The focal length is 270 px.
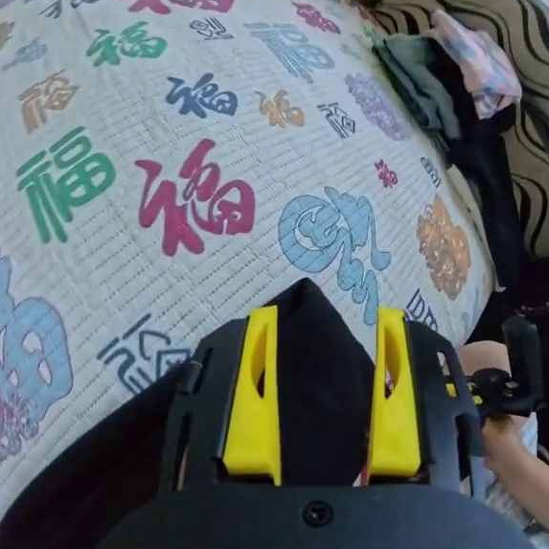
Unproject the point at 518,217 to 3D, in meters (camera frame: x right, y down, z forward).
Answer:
(0.676, -0.184, 0.545)

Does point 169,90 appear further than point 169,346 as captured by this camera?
Yes

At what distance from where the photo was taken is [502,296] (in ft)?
1.706

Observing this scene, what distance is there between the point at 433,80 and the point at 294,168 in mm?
462

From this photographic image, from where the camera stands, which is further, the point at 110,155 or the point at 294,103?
the point at 294,103

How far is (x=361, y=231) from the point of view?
323mm

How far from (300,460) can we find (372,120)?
49.8cm

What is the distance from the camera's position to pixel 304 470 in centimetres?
21.9

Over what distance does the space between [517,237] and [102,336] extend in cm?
83.4

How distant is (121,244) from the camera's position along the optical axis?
0.707ft

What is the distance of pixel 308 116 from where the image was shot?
334 mm

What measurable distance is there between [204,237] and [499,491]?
1.716ft

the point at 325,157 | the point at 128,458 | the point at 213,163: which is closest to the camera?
the point at 128,458

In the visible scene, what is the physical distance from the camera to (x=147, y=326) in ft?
0.688

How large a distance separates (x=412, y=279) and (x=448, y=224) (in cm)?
18.0

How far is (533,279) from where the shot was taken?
1.793ft

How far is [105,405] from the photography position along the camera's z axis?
18.2 cm

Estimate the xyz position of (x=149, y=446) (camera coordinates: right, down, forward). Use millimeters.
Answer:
(-106, 132, 178)

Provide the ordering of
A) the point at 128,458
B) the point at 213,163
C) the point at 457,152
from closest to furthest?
the point at 128,458 → the point at 213,163 → the point at 457,152

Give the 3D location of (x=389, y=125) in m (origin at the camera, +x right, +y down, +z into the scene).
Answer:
(0.194, -0.274, 0.417)

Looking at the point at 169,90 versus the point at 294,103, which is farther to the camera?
the point at 294,103

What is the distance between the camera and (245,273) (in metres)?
0.252

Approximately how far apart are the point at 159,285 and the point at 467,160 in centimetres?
61.9
